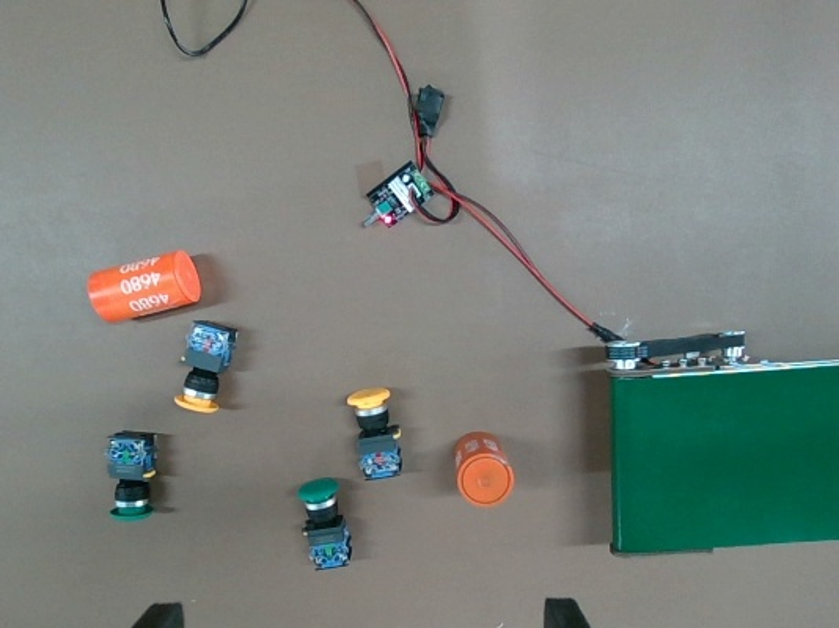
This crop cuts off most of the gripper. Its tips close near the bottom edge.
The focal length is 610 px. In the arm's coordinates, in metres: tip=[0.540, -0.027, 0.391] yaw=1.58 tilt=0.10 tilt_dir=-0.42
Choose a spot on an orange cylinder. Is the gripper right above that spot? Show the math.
Orange cylinder: pixel (156, 283)
Where the gripper would land: (413, 375)
Error right in the picture: about -0.211 m
Error up in the picture: about 0.089 m
Picture right, in the arm's axes = (cos(yaw), sin(yaw)) = (cos(1.58), sin(1.58)) = (-0.009, 1.000)
Picture up, in the arm's axes = (-sin(yaw), cos(yaw)) = (-1.000, -0.009)
Move = error right * picture right + error up * picture up = -0.211 * (-0.009, 1.000) + 0.089 * (-1.000, -0.009) = (-0.087, -0.212) m
Target = tip + move = (0.540, -0.027) + (-0.087, -0.212) = (0.453, -0.239) m
Distance to move = sqrt((-0.087)^2 + (-0.212)^2) = 0.229 m
Lined up (within 0.02 m)? 0.229 >= 0.02, so no
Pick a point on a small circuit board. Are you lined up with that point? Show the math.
Small circuit board: pixel (396, 197)
Where the gripper would land: (413, 375)
Error right in the picture: about -0.012 m
Error up in the picture: about 0.157 m
Picture right, in the arm's axes = (cos(yaw), sin(yaw)) = (cos(1.58), sin(1.58)) = (-0.009, 1.000)
Picture up, in the arm's axes = (-sin(yaw), cos(yaw)) = (-1.000, -0.009)
Move = error right * picture right + error up * picture up = -0.012 * (-0.009, 1.000) + 0.157 * (-1.000, -0.009) = (-0.157, -0.013) m
Target = tip + move = (0.540, -0.027) + (-0.157, -0.013) = (0.383, -0.040) m
Distance to move = sqrt((-0.157)^2 + (-0.013)^2) = 0.158 m
Lined up (within 0.02 m)? 0.158 >= 0.02, so no
